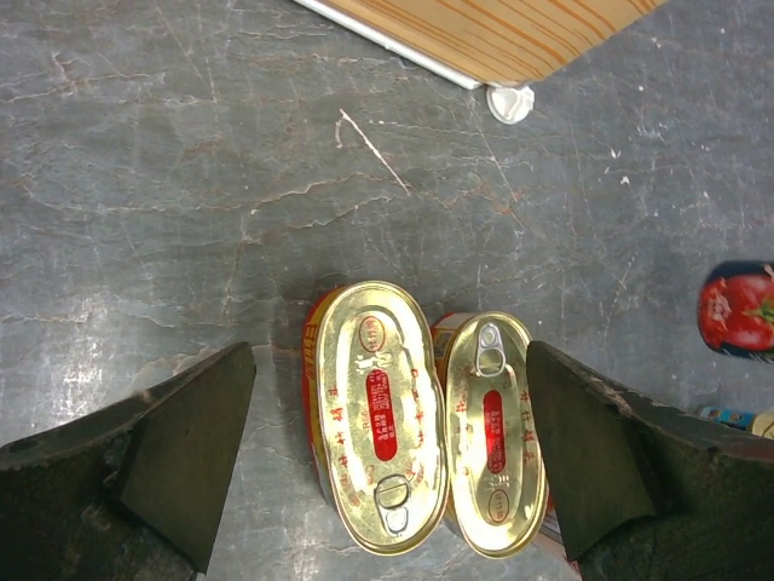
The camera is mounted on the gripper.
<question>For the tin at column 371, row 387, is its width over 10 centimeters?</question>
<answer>nope</answer>
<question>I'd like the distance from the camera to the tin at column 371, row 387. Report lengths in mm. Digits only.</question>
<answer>254</answer>
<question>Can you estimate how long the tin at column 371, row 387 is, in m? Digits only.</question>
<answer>0.145</answer>
